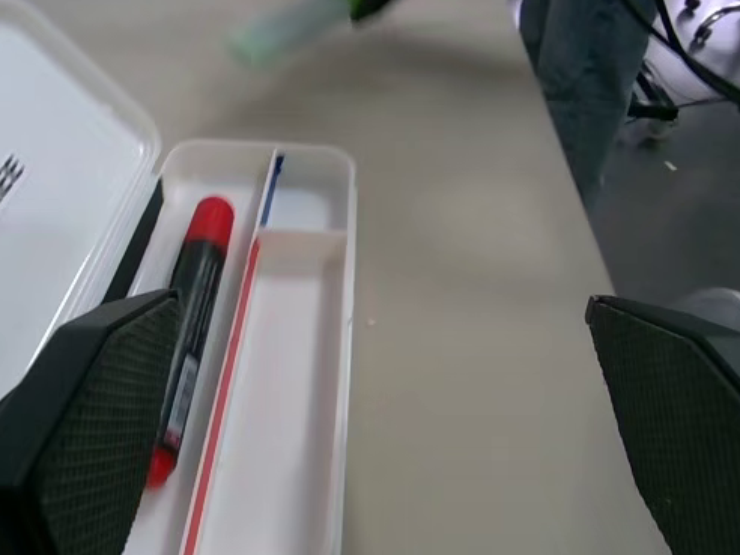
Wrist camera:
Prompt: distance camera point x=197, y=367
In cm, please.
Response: 18.7

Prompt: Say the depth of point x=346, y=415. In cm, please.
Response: 17.9

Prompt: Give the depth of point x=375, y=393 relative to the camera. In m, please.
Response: 0.189

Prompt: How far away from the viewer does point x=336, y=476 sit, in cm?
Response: 15.6

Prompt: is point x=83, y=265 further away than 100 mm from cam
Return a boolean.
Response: True

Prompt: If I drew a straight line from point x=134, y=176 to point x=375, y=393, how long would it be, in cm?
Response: 13.3

